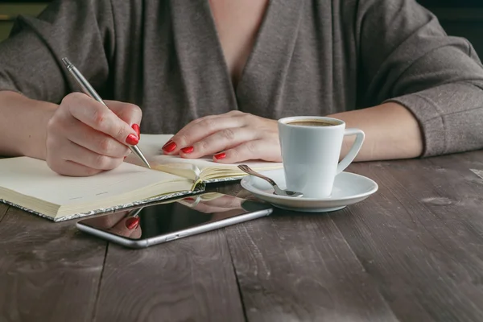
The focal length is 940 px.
distant one of the white coffee cup, the spot at pixel (24, 142) ... the spot at pixel (24, 142)
distant one of the silver pen, the white smartphone ... the silver pen
distant one of the spot at pixel (277, 42), the white saucer ... the spot at pixel (277, 42)
